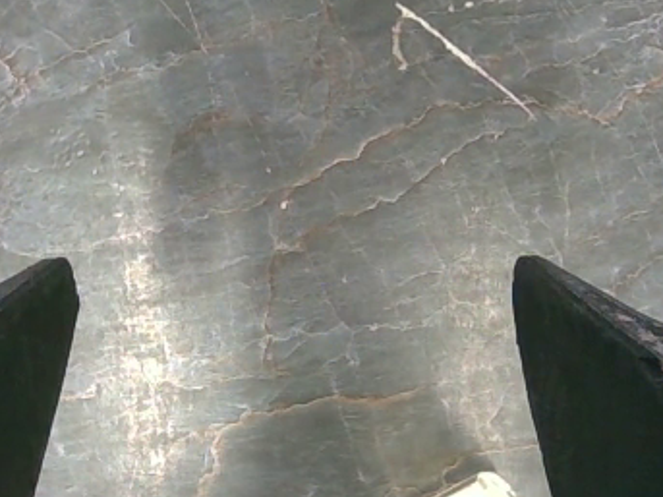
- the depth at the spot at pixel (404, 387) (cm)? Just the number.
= 30.1
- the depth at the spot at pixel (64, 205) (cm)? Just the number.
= 27.6
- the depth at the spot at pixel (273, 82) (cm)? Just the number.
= 27.8
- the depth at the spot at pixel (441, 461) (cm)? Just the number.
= 30.7
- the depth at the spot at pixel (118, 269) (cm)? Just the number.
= 28.2
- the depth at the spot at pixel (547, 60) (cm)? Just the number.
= 28.8
